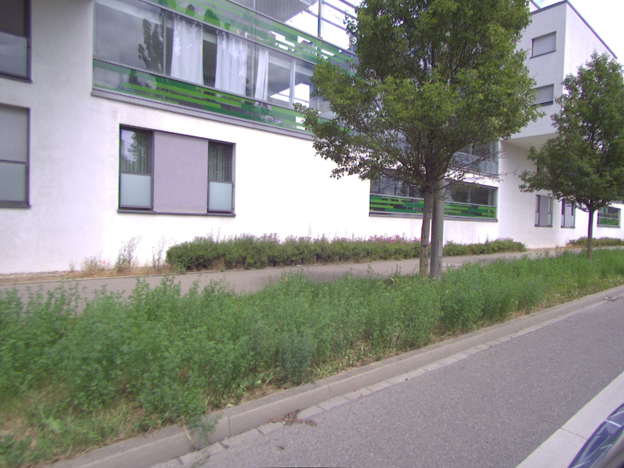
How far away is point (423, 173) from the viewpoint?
768 centimetres

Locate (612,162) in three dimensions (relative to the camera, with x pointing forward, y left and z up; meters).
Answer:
(14.03, -10.78, 2.49)

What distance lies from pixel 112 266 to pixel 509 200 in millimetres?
23936

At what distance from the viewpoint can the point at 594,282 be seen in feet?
34.1

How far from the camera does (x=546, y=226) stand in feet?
98.0

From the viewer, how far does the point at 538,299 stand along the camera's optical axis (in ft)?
22.6

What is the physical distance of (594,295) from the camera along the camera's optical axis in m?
8.70

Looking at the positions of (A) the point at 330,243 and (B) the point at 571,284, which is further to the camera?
(A) the point at 330,243

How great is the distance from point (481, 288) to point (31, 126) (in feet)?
34.0

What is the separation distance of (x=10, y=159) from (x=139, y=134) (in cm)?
316

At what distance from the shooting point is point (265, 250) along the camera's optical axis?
11845 mm

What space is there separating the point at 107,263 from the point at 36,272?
1.53m

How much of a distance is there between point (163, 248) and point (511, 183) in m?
23.1

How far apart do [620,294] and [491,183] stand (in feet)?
50.0

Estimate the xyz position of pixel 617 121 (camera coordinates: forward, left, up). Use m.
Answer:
(13.39, -10.47, 3.73)

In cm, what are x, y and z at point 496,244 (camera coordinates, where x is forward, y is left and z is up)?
(2125, -1004, -54)

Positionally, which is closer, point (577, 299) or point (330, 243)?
point (577, 299)

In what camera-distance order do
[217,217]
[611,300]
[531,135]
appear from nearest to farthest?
[611,300], [217,217], [531,135]

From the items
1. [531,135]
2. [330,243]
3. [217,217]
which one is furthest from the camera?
[531,135]

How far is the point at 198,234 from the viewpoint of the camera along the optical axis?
1190cm

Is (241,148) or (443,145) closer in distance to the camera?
(443,145)

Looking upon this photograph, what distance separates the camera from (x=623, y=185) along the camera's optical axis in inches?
535

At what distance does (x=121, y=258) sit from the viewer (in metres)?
9.79
